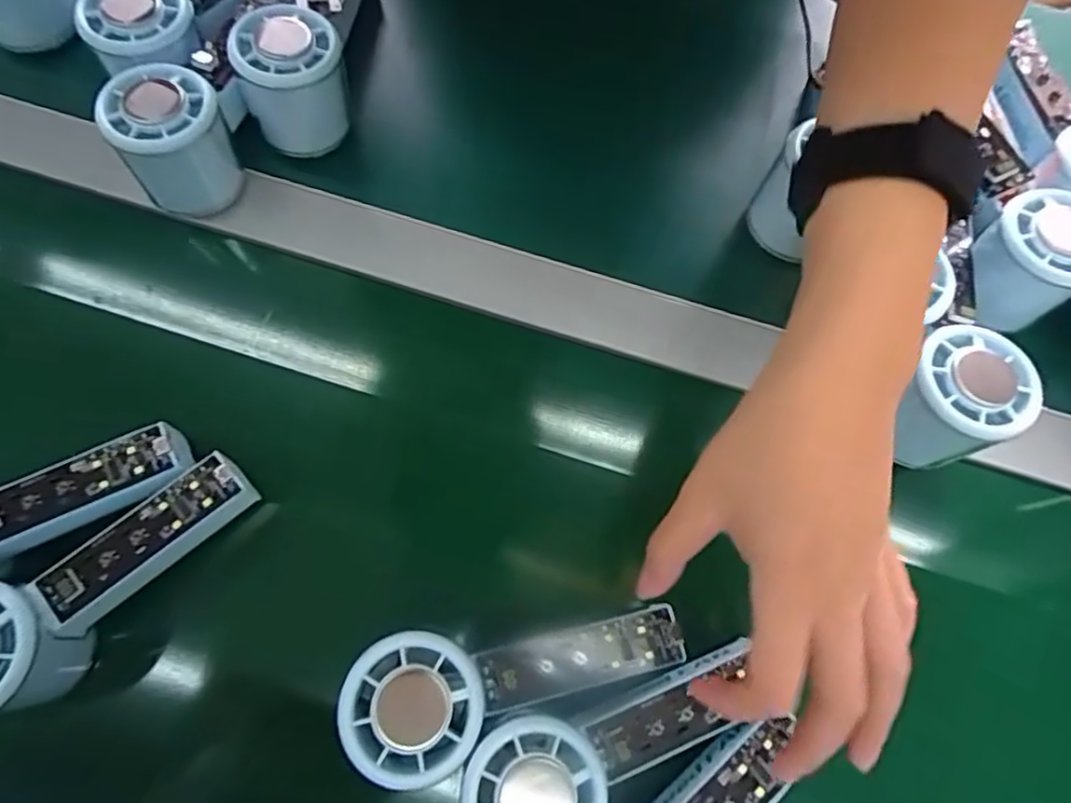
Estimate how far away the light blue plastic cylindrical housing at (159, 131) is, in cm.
35.2
